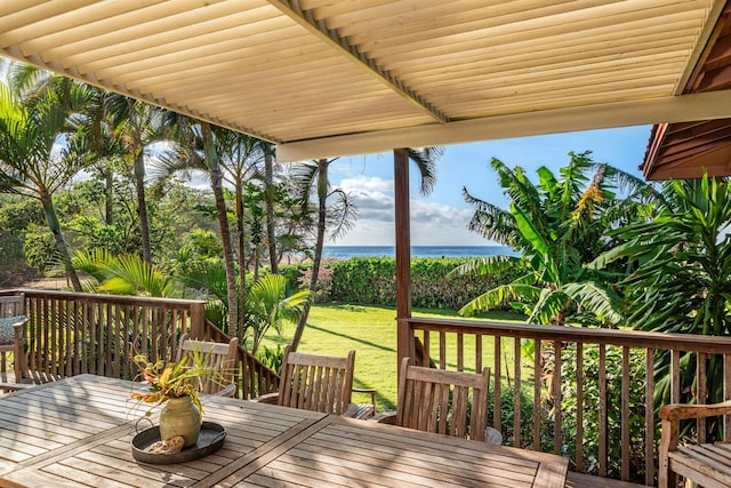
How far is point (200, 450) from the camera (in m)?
1.969
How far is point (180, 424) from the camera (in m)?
1.963
